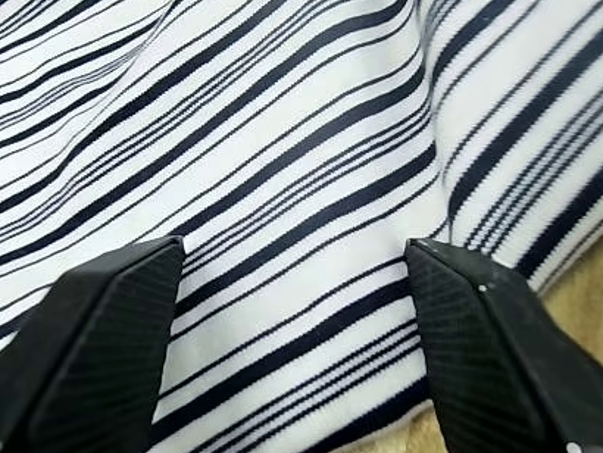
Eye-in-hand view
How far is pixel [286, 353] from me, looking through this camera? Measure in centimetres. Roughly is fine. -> about 10 centimetres
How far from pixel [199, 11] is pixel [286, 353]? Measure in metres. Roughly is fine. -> about 0.10 metres
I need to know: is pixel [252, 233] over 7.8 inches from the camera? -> no
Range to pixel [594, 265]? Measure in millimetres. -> about 90 millimetres
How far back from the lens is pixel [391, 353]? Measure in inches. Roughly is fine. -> about 4 inches
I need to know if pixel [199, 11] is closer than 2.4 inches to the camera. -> no
